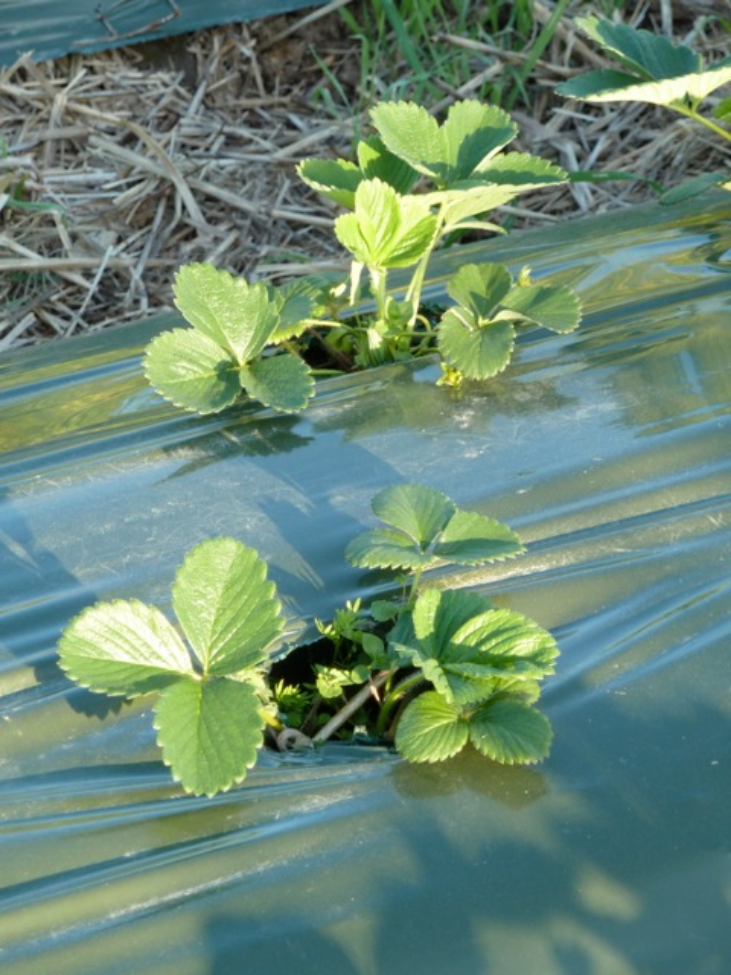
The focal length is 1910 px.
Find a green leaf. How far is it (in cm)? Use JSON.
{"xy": [443, 140], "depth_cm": 107.5}
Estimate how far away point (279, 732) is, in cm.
85.4
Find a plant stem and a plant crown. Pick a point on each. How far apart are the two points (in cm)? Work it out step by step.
Plant stem: at (422, 270), depth ≈ 107.4 cm
Plant crown: at (360, 663), depth ≈ 88.6 cm
Gap in the image plane ≈ 20.7 cm
Depth gap = 107.4 - 88.6 = 18.8 cm
Distance = √(gap in the image plane² + depth gap²) = √(20.7² + 18.8²) = 28.0 cm
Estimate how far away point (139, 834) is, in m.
0.80
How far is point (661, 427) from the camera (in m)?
0.99
